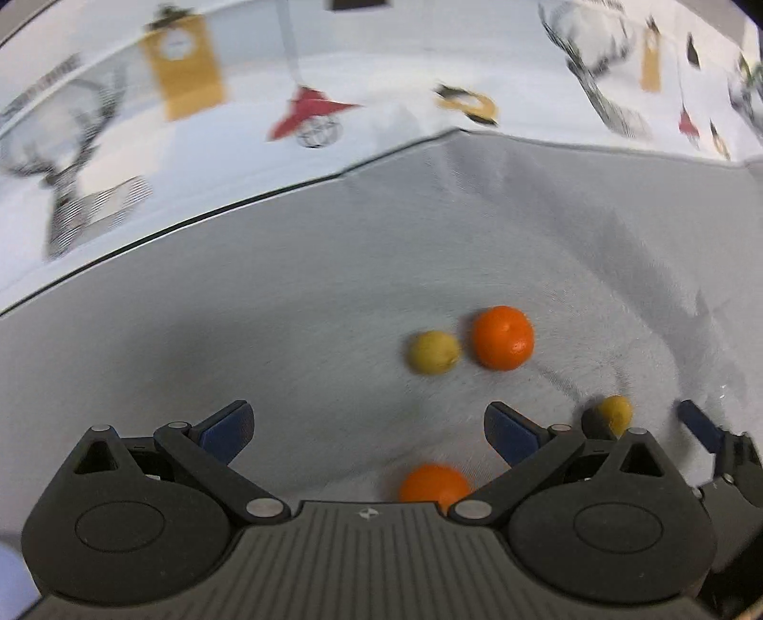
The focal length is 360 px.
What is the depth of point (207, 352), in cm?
19.0
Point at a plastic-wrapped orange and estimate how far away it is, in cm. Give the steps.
Location: (501, 332)
Endpoints: (502, 305), (502, 370)
Size in the image = 370 − 305 = 65 px
Actual size ≈ 3.6 cm
Distance from the camera = focal length × actual size / size in the image = 360 × 3.6 / 65 = 19.9 cm
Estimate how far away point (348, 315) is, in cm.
20.2
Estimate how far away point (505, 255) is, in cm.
21.8
